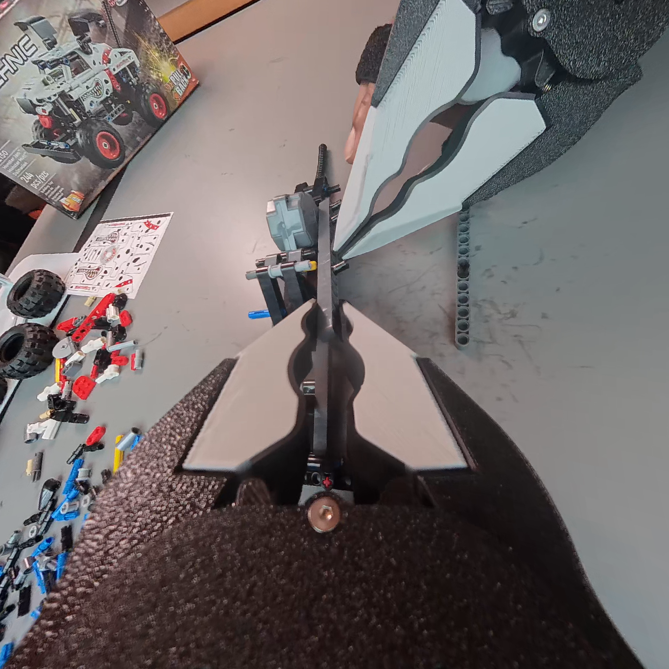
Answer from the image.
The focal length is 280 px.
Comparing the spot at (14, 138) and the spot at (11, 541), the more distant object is the spot at (14, 138).
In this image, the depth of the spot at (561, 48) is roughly 10.2 cm.
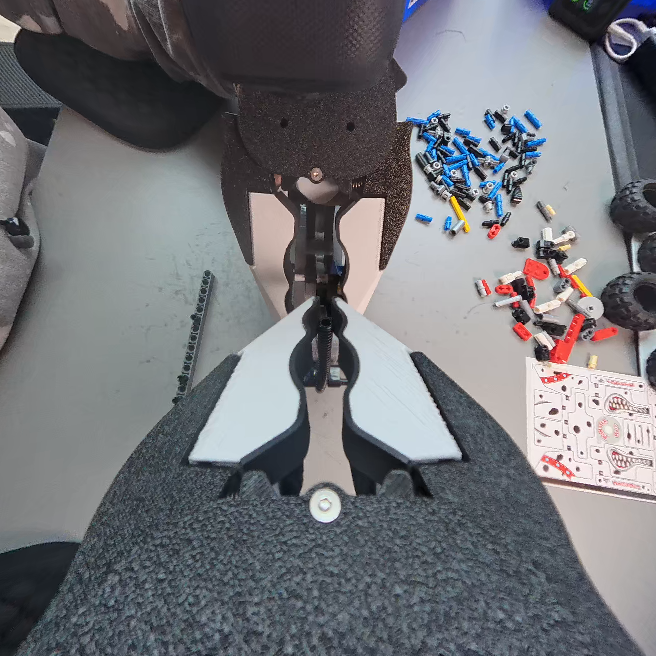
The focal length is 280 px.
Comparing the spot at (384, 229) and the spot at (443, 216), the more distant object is the spot at (443, 216).
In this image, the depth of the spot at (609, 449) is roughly 24.3 cm.
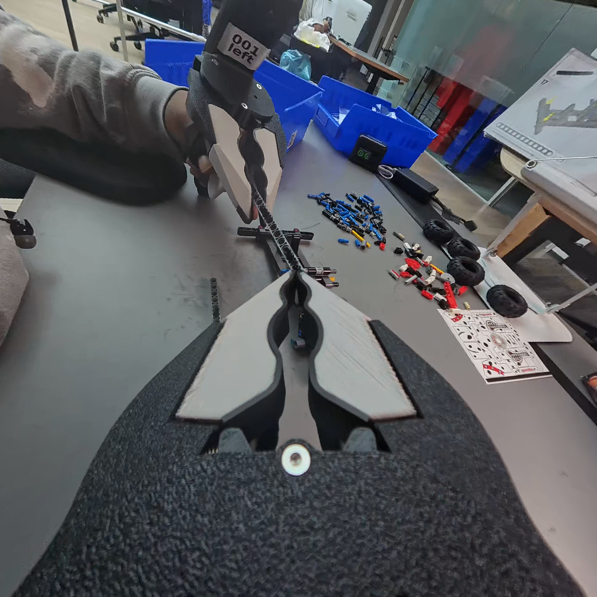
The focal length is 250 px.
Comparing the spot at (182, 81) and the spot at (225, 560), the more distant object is the spot at (182, 81).
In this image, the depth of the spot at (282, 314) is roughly 10.1 cm.
